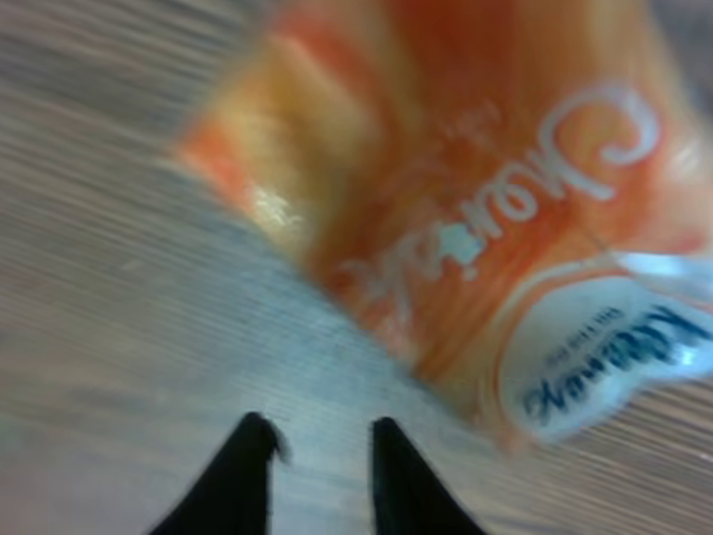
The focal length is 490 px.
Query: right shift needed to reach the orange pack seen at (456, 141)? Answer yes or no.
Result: yes
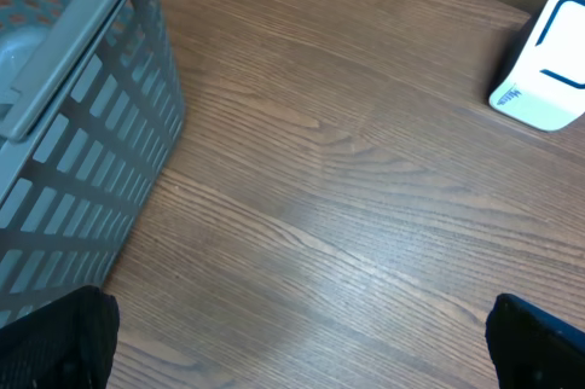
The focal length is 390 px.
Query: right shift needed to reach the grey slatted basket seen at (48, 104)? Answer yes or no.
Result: no
